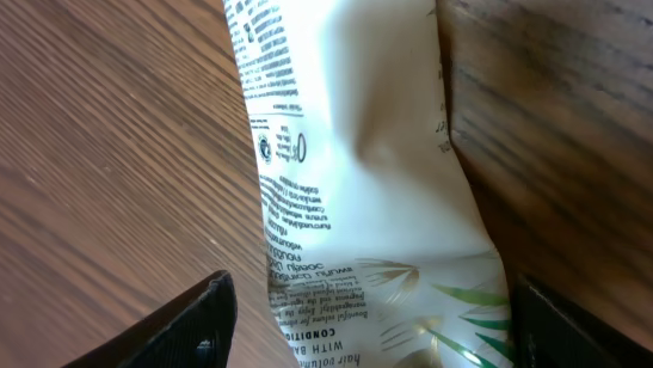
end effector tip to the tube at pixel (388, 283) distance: 1.4 centimeters
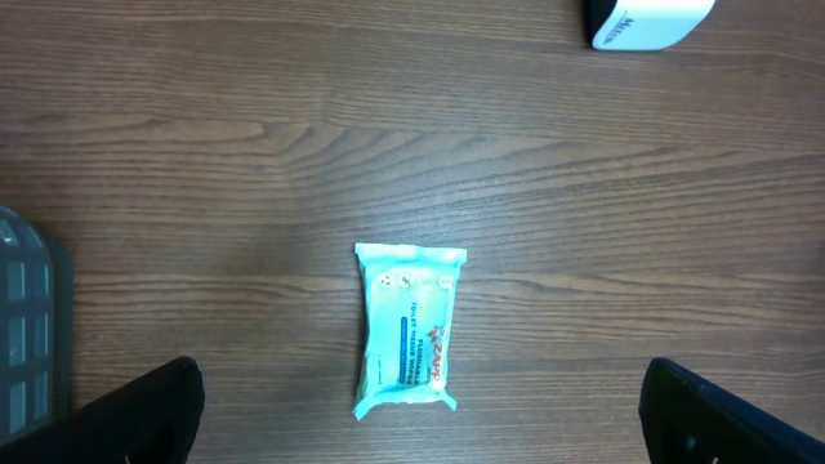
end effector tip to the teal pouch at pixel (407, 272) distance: 23.0 centimeters
